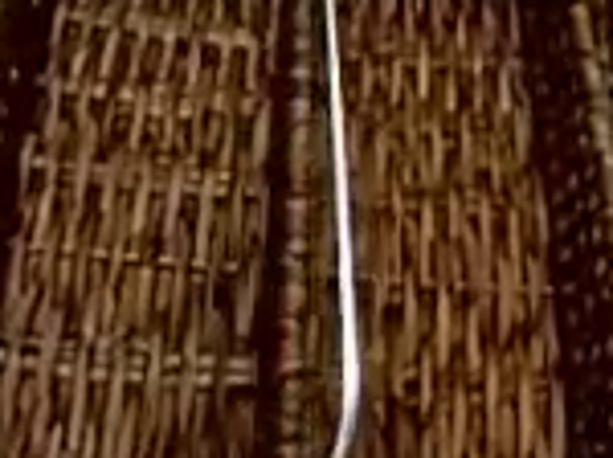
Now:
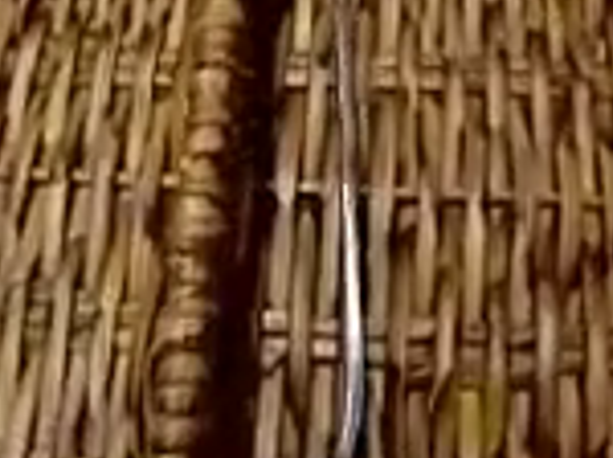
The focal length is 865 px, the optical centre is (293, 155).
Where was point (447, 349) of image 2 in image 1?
[427, 387]
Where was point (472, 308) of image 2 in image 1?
[442, 361]
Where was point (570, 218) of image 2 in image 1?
[505, 302]
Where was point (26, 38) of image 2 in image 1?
[112, 152]
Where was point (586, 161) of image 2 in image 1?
[515, 263]
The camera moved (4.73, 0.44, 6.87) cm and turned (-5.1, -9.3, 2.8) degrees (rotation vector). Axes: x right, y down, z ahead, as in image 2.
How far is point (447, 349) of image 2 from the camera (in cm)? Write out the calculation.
Same point in image 1: (427, 387)
Lens distortion: too large to triangulate
Depth ~ 15.5 cm
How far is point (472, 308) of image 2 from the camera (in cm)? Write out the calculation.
Same point in image 1: (442, 361)
Lens distortion: too large to triangulate
Depth ~ 15.8 cm
